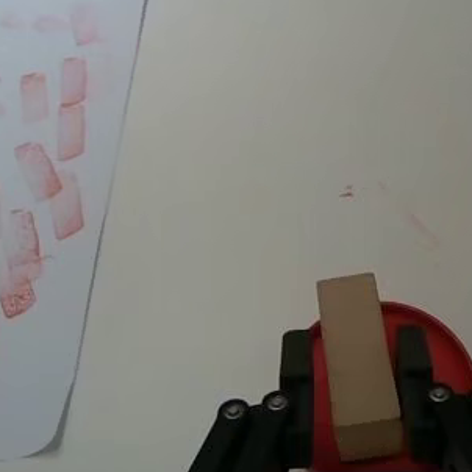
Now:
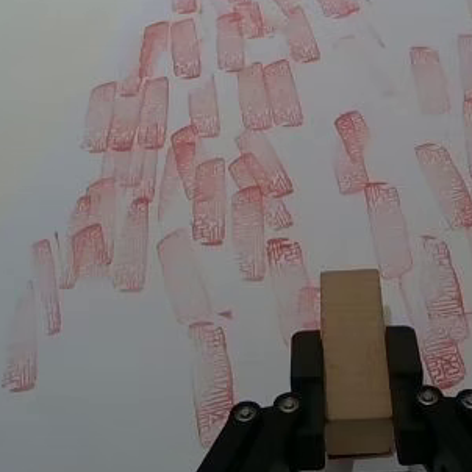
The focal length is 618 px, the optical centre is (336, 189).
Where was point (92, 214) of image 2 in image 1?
out of view
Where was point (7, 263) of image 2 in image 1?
out of view
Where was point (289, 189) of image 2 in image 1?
out of view
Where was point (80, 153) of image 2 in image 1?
out of view
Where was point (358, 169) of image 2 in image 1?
out of view
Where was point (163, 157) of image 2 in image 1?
out of view
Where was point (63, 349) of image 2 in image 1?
out of view
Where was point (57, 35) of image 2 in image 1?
out of view
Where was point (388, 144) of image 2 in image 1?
out of view
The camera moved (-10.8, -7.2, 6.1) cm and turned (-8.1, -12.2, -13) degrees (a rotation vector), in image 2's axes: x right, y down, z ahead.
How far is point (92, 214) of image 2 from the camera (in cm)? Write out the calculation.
Same point in image 1: out of view, so can't triangulate
Depth ≈ 24.5 cm
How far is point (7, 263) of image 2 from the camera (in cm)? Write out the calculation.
Same point in image 1: out of view, so can't triangulate
Depth ≈ 23.7 cm
